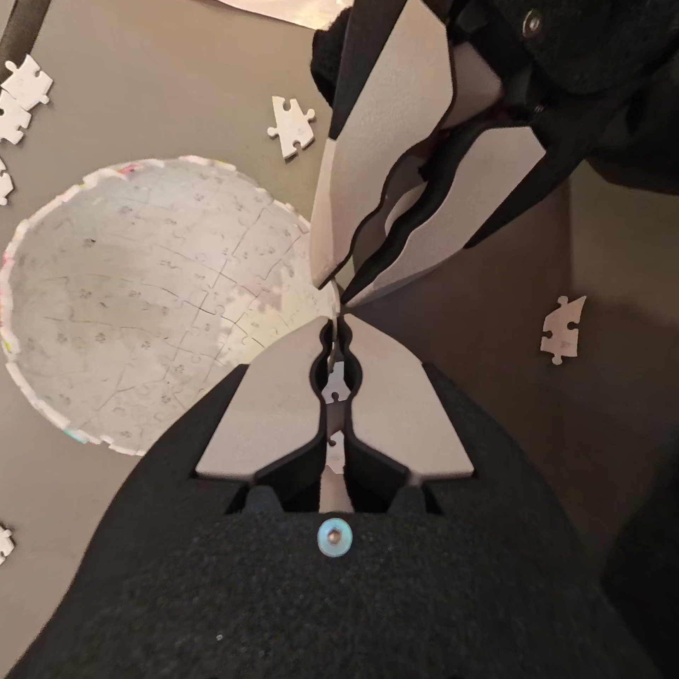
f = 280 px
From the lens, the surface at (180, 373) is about 175 mm away.
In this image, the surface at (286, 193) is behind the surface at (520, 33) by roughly 116 mm.
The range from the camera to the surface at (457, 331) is 197 mm.
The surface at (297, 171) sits 198 mm from the camera.
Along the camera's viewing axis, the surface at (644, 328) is 189 mm out.
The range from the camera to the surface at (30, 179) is 210 mm.
